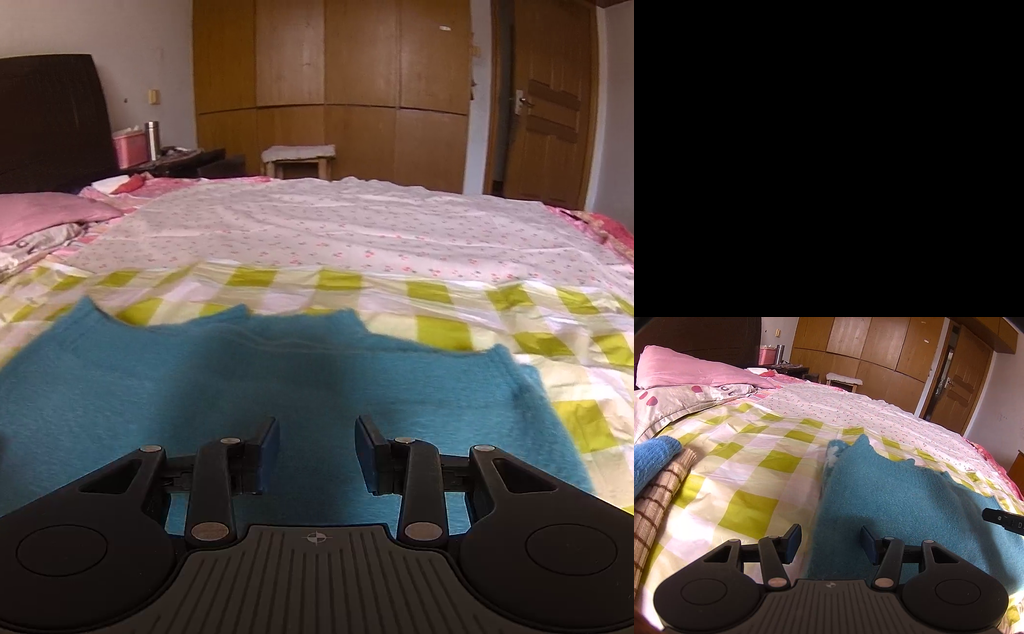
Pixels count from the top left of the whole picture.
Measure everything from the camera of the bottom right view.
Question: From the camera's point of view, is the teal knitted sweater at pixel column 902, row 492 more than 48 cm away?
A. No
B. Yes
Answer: A

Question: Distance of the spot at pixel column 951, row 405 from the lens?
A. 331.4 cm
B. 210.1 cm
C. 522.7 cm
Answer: B

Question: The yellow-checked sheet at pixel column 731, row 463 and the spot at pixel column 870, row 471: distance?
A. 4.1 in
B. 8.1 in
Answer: B

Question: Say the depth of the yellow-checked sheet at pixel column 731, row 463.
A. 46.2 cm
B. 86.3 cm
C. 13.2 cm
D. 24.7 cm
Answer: D

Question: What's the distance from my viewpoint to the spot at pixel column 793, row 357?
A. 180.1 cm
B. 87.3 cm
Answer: A

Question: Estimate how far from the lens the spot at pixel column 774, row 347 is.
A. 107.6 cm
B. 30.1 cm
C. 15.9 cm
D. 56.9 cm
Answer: A

